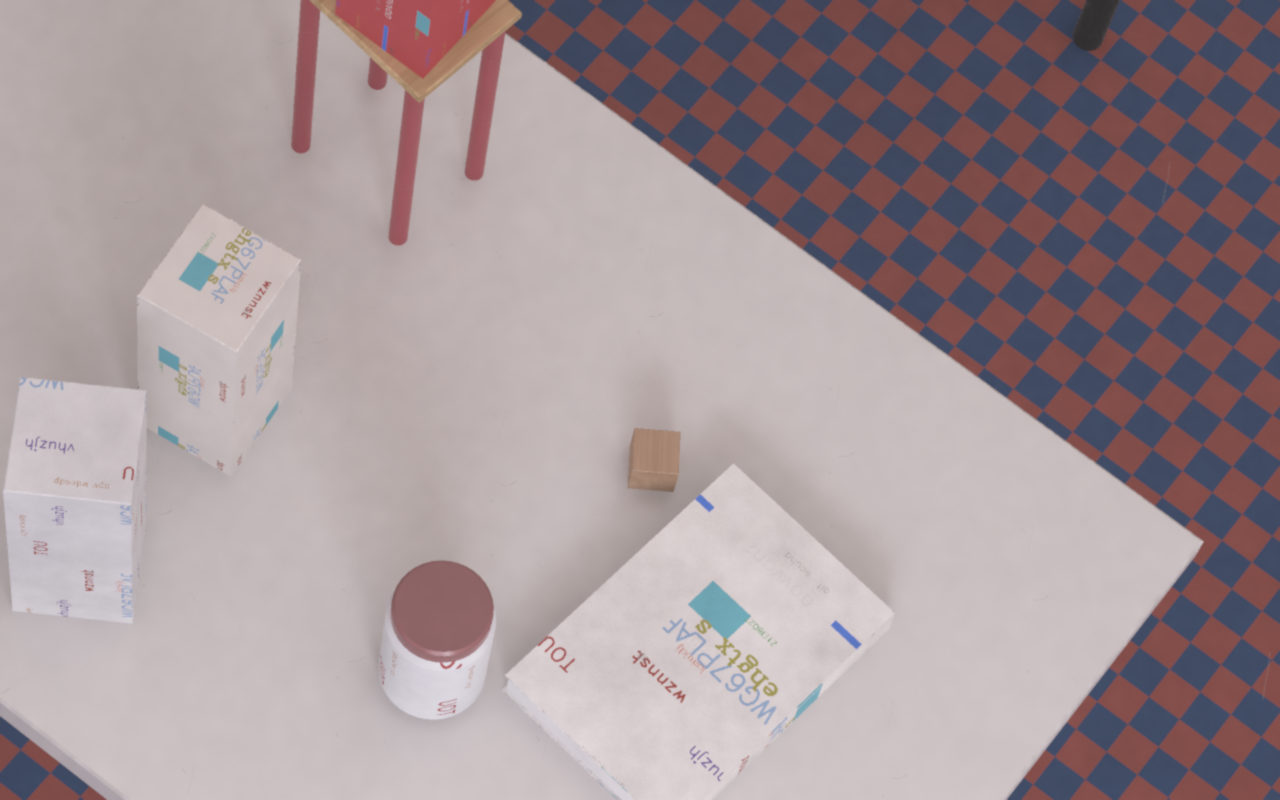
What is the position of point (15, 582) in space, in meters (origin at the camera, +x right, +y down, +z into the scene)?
(-0.380, 0.111, 2.614)

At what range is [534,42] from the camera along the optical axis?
3.81 m

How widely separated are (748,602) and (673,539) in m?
0.06

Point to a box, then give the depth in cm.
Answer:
(217, 338), 254.0 cm

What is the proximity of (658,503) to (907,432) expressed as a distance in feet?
0.56

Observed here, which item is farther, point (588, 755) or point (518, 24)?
point (518, 24)

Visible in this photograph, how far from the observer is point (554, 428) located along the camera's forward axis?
9.014ft

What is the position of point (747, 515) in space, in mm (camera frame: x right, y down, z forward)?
(68, 73, 2707)

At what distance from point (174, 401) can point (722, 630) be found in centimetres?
36.8

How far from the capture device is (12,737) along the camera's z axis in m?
3.50

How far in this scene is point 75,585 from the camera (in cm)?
261.1

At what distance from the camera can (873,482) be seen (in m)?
2.75

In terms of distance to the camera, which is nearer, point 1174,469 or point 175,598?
point 175,598

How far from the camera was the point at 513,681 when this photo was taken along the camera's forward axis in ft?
8.68

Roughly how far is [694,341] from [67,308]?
1.323 ft

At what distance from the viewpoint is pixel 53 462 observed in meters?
2.49

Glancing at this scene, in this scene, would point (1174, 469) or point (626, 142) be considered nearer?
point (626, 142)

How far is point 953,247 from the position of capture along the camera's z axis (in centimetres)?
377.0
